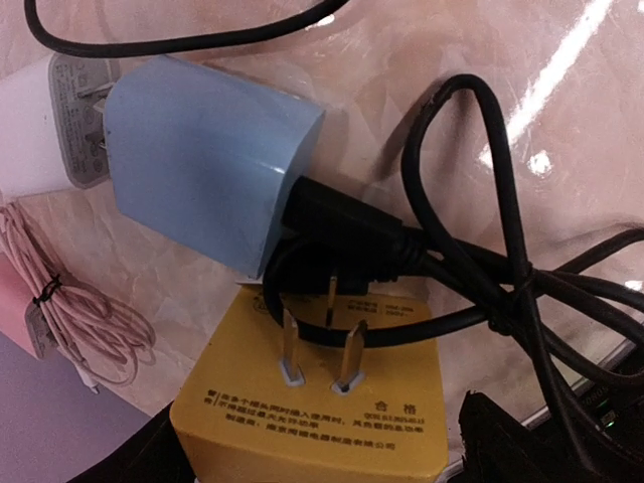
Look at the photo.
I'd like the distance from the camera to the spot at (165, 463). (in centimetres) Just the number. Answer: 7.1
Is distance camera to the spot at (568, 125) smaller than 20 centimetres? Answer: Yes.
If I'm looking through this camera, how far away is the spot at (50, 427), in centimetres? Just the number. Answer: 16.3
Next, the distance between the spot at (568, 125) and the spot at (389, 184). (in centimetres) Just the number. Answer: 5.3
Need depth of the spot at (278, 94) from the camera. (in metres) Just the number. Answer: 0.068
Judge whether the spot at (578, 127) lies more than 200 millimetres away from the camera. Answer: No.
